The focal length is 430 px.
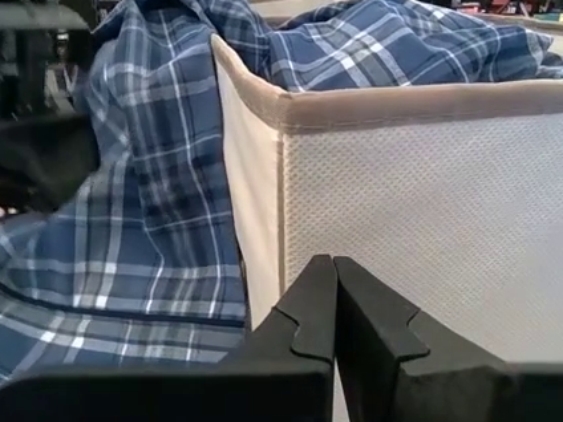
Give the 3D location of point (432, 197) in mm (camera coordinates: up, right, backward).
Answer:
(4, 44, -125)

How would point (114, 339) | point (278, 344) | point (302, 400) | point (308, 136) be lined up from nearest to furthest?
point (302, 400), point (278, 344), point (308, 136), point (114, 339)

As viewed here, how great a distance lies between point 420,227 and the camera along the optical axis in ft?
0.422

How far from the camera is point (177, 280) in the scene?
239 millimetres

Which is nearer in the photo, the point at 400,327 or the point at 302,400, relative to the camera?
the point at 302,400

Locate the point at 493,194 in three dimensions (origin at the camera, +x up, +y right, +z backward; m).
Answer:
(0.005, 0.065, -0.130)

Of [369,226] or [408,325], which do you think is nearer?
[408,325]

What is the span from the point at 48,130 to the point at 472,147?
0.235 metres

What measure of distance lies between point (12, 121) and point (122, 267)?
106 millimetres

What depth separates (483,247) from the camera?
0.457ft

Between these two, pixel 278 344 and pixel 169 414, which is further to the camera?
pixel 278 344

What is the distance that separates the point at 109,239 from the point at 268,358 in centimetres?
21.2

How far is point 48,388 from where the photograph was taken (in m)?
0.033

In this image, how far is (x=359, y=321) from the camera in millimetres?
75

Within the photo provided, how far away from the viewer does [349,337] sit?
8.2 cm

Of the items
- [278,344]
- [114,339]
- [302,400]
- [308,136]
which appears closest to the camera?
[302,400]

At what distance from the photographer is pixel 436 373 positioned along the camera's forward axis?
4.8cm

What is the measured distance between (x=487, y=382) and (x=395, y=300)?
0.040 meters

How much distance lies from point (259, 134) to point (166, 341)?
15.2 cm

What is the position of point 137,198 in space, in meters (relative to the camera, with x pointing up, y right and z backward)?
(0.007, -0.080, -0.240)

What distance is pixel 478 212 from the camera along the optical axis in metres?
0.132

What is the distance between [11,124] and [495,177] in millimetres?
252

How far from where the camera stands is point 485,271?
145 millimetres
